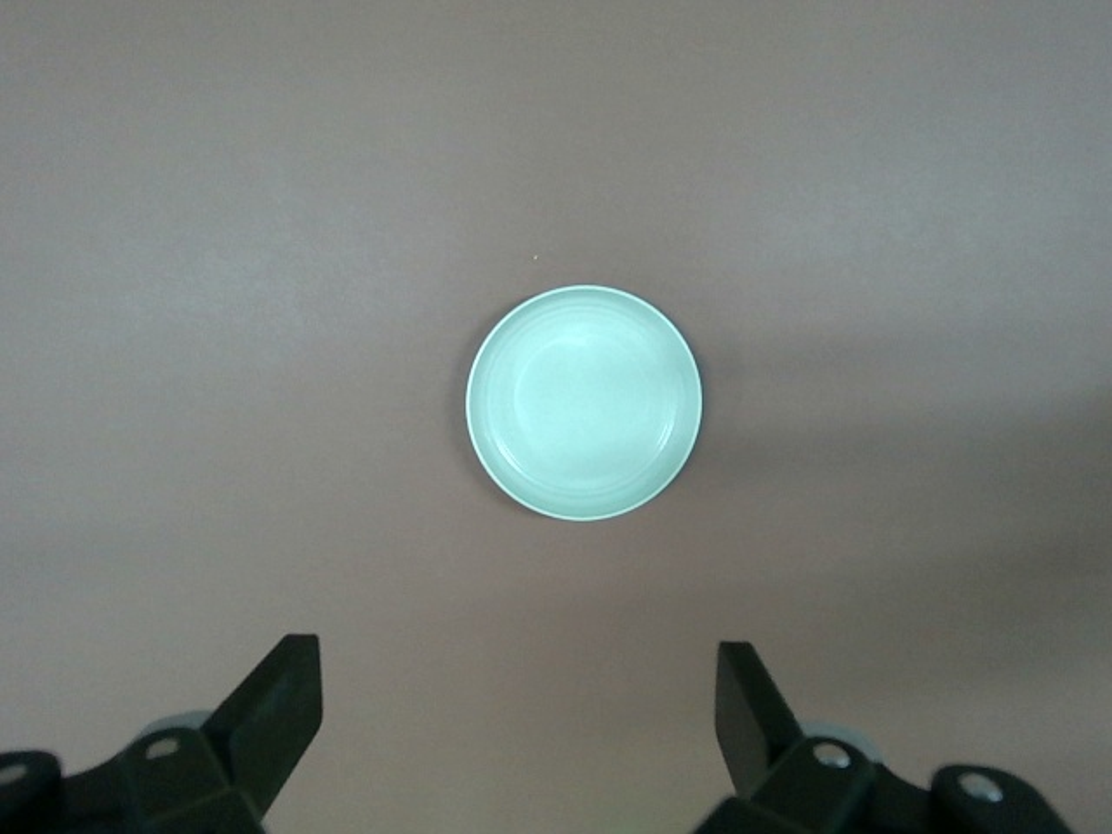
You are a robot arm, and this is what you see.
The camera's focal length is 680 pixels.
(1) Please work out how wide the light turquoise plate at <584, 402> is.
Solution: Around 18.1 centimetres
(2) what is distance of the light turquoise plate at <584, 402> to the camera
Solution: Around 53.1 centimetres
